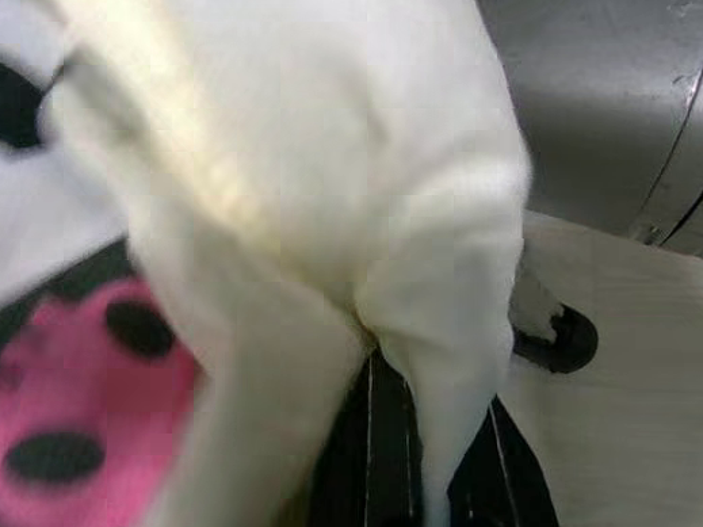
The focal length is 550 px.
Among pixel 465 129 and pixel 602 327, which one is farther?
pixel 602 327

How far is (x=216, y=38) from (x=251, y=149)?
1.8cm

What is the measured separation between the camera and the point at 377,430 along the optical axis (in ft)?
0.237

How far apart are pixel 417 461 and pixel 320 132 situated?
49 mm

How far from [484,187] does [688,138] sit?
9.0 cm

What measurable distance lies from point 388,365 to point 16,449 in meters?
0.054

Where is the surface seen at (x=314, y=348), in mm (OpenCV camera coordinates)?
(-5, 12, 82)

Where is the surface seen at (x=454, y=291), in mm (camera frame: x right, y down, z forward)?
(14, 4, 74)

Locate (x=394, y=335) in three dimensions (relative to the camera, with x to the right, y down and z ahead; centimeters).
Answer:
(0.6, 1.0, 7.7)

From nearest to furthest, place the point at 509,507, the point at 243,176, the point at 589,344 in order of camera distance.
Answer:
the point at 509,507 < the point at 243,176 < the point at 589,344

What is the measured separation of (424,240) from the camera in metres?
0.076

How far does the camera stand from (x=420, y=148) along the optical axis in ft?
0.255

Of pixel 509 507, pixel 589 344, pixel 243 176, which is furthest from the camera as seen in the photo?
pixel 589 344

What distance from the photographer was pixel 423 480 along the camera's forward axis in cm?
7.1

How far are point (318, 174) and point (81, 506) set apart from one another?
0.057 m

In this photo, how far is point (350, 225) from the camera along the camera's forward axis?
8.4cm

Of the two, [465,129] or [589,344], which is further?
[589,344]

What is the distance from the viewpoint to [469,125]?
0.254 ft

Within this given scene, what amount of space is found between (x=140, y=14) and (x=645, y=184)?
129 millimetres

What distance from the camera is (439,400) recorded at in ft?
0.239

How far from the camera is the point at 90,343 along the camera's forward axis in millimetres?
85

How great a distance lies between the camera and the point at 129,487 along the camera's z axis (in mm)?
76
